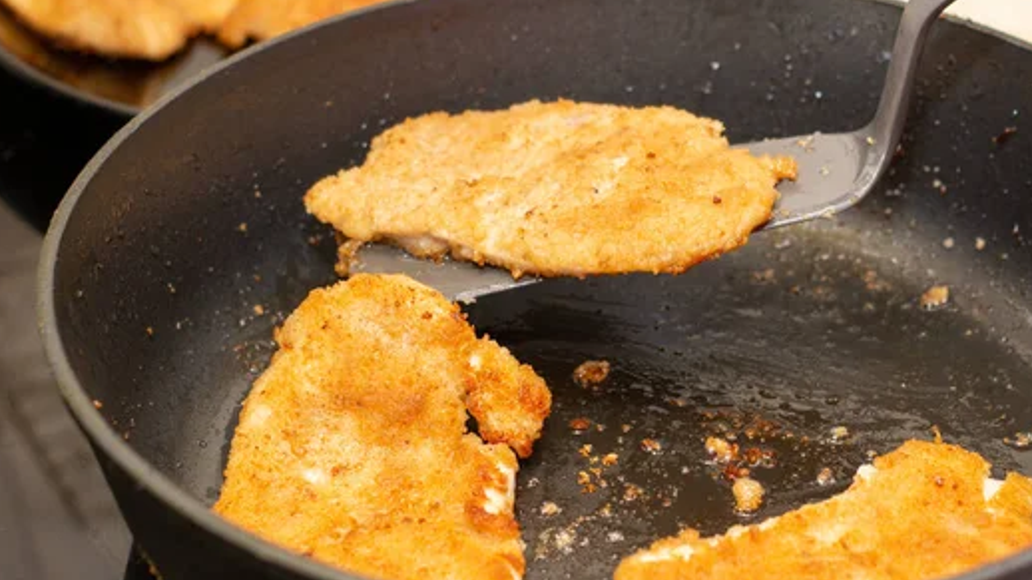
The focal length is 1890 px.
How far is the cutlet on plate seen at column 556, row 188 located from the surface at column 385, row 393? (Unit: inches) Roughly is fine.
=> 3 in
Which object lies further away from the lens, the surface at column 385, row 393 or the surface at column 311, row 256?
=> the surface at column 311, row 256
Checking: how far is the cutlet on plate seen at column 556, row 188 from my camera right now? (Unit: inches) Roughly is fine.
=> 20 in
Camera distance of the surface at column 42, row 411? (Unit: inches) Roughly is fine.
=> 21 in
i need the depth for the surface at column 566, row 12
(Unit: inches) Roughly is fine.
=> 23 in
